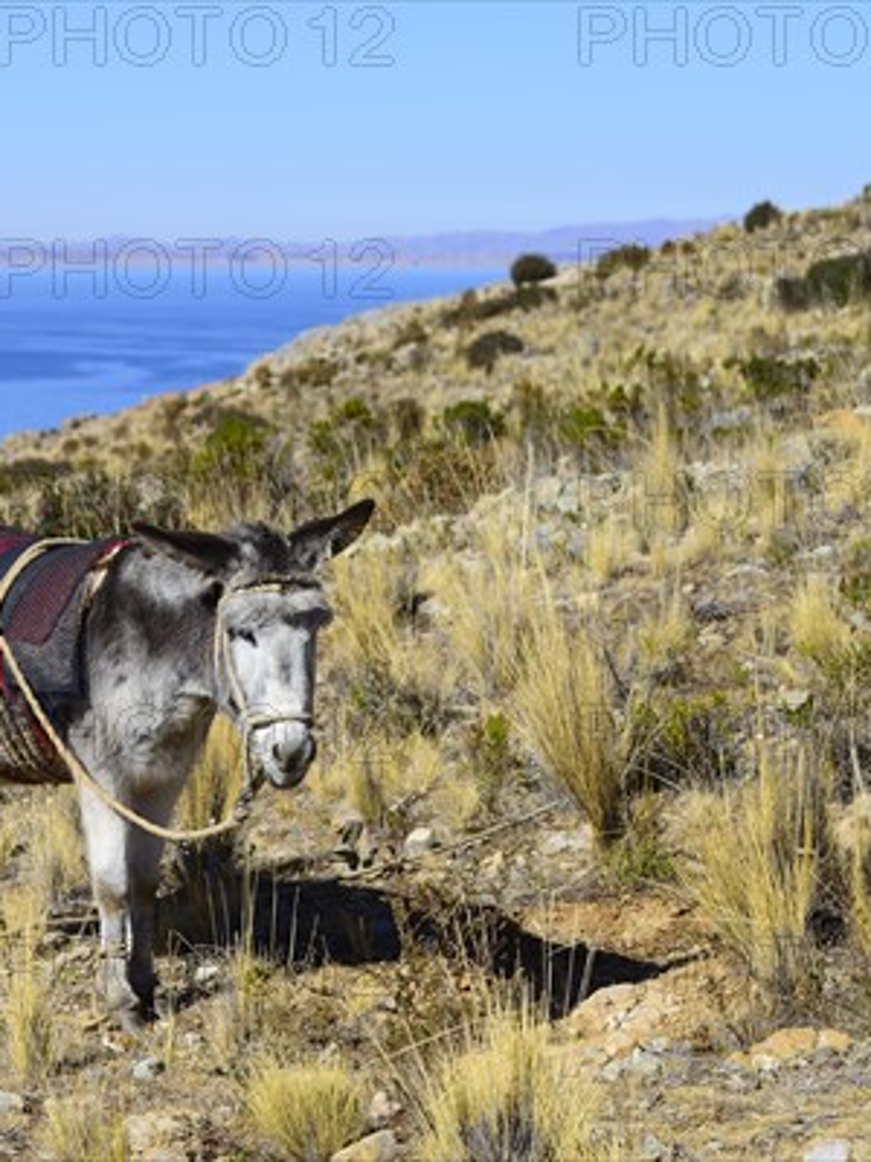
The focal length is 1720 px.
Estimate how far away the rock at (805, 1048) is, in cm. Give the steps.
Edge pixels: (746, 1057), (849, 1035)
True size ≈ 33.0 cm
Apparent size = sqrt((849 - 746)^2 + (1057 - 1035)^2) = 105 px
Depth = focal length * true size / apparent size = 1720 * 33.0 / 105 = 540.6 cm
